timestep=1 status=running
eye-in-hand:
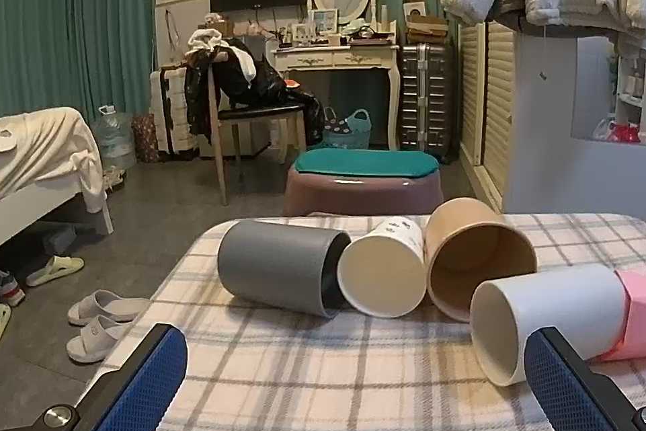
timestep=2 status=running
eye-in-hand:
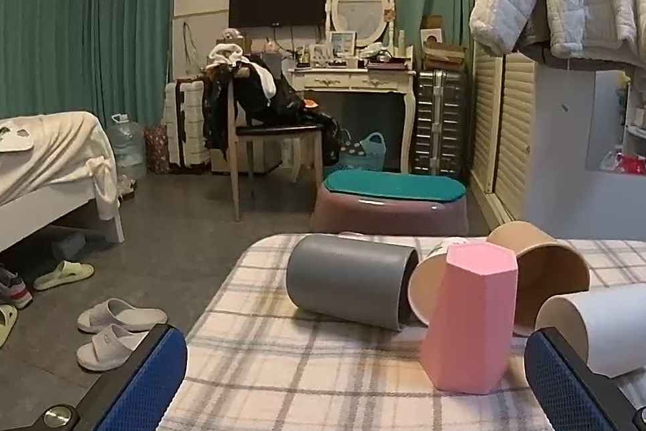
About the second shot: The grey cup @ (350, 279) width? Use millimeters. 70 millimeters
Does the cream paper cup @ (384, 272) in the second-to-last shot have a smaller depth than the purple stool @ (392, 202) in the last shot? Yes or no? yes
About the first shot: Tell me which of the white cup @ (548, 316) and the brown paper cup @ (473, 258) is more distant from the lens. the brown paper cup
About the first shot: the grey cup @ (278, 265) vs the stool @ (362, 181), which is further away the stool
